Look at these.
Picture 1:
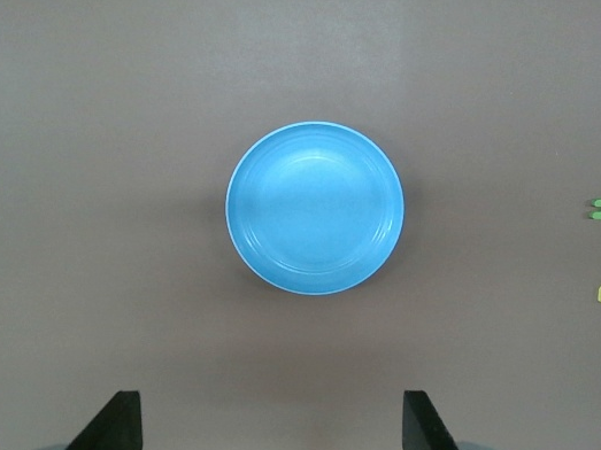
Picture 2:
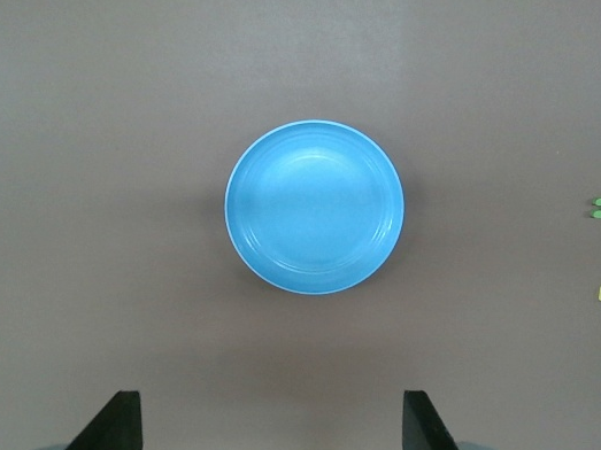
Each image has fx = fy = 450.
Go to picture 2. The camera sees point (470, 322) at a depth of 54.9 cm.
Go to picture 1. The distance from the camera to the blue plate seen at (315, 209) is 51.2 cm.
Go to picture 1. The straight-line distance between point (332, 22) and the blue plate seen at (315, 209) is 20.1 cm.
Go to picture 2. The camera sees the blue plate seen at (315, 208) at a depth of 50.9 cm.
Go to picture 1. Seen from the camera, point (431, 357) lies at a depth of 56.3 cm.
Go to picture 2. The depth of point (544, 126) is 49.0 cm.
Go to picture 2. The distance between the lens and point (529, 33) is 46.6 cm.
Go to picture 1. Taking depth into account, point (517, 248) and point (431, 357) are 17.2 cm apart.
